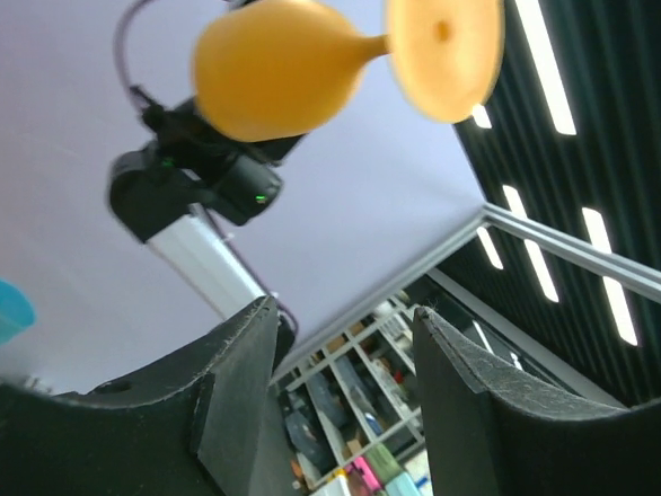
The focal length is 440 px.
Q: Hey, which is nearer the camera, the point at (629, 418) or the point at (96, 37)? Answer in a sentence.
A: The point at (629, 418) is closer to the camera.
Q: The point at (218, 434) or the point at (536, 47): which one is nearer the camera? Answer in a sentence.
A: The closer one is the point at (218, 434).
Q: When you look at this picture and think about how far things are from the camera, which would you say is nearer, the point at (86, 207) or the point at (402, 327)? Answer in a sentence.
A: The nearer one is the point at (86, 207).
